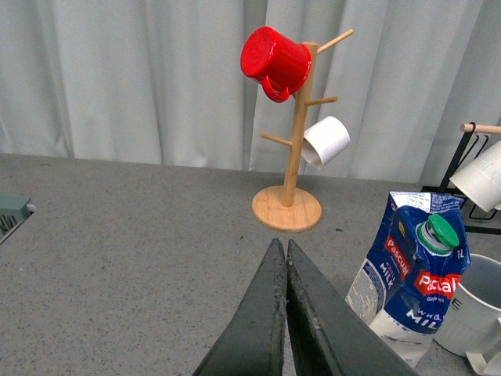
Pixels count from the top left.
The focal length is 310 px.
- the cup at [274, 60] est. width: 93 millimeters
